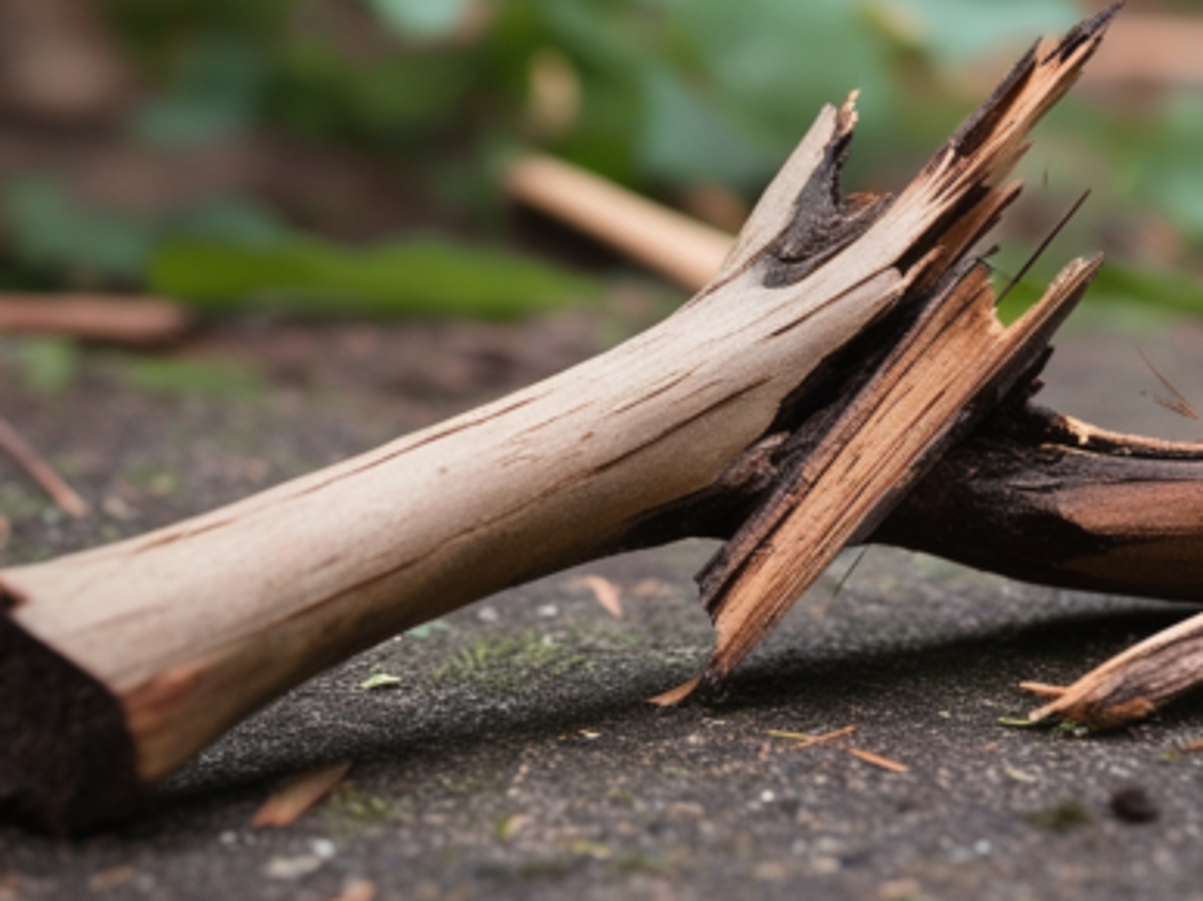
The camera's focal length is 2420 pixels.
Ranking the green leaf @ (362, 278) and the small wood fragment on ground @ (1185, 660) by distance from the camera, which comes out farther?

The farther one is the green leaf.

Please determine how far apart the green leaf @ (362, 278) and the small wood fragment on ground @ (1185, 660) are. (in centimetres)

roughly 34.5 cm

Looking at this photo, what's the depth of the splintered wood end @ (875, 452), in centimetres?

Depth: 35.4 cm.

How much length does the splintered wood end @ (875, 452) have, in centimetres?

I'd say 8.9 cm.

